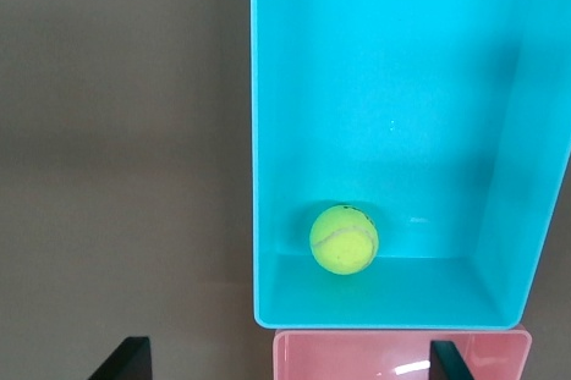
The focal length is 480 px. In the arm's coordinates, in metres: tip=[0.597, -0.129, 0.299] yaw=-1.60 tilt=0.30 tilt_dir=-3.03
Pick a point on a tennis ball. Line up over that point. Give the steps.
Tennis ball: at (342, 237)
Spot straight below the gripper: (296, 115)
Offset right in the picture ≈ 0.039 m
Offset up in the picture ≈ -0.098 m
Picture right, in the arm's axes = (cos(yaw), sin(yaw)) = (cos(-1.60), sin(-1.60)) = (-0.029, -1.000)
Picture up, in the arm's axes = (-sin(yaw), cos(yaw)) = (1.000, -0.029)
Move = offset right · picture right + offset up · picture up = 0.039 · (-0.029, -1.000) + (-0.098) · (1.000, -0.029) = (-0.099, -0.036) m
Target = tip + move = (0.597, -0.129) + (-0.099, -0.036) = (0.498, -0.165) m
Distance to move = √((-0.099)² + (-0.036)²) = 0.105 m
Lined up before moving (within 0.02 m)? 0.105 ≥ 0.02, so no
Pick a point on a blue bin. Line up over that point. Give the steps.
Blue bin: at (424, 58)
Spot straight below the gripper: (296, 115)
Offset right in the picture ≈ 0.116 m
Offset up in the picture ≈ 0.051 m
Picture right, in the arm's axes = (cos(yaw), sin(yaw)) = (cos(-1.60), sin(-1.60)) = (-0.029, -1.000)
Picture up, in the arm's axes = (-sin(yaw), cos(yaw)) = (1.000, -0.029)
Move = offset right · picture right + offset up · picture up = 0.116 · (-0.029, -1.000) + 0.051 · (1.000, -0.029) = (0.048, -0.117) m
Target = tip + move = (0.597, -0.129) + (0.048, -0.117) = (0.645, -0.246) m
Distance to move = √(0.048² + (-0.117)²) = 0.126 m
Lined up before moving (within 0.02 m)? 0.126 ≥ 0.02, so no
